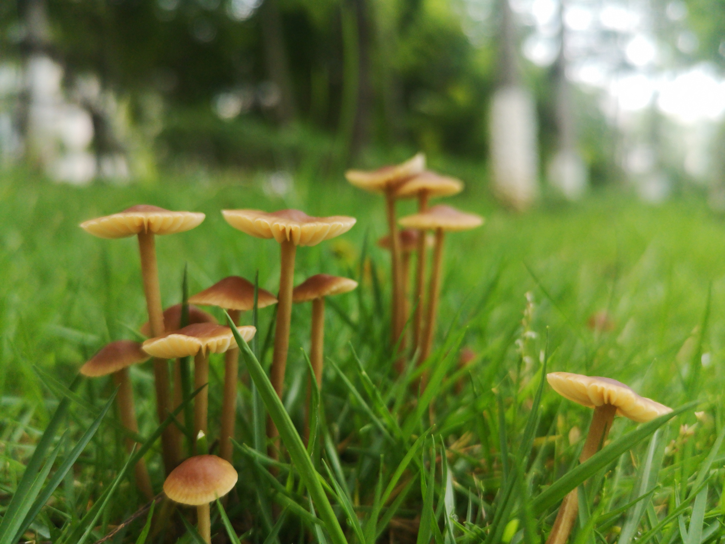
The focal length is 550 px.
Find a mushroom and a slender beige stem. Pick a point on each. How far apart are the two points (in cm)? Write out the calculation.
Mushroom: at (150, 274), depth ≈ 12.6 cm
Slender beige stem: at (158, 331), depth ≈ 12.3 cm
Gap in the image plane ≈ 1.3 cm
Depth gap = 12.6 − 12.3 = 0.3 cm
Straight-line distance = √(gap in the image plane² + depth gap²) = √(1.3² + 0.3²) = 1.3 cm
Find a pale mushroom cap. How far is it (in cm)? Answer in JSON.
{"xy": [289, 225], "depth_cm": 11.8}
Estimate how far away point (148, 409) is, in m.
0.157
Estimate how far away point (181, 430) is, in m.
0.125
